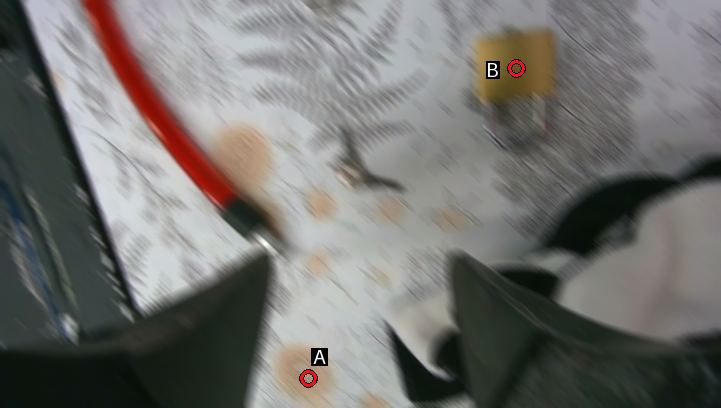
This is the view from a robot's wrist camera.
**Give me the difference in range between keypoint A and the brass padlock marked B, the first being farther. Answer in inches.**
2.7

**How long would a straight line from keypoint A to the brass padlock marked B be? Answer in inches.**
8.9

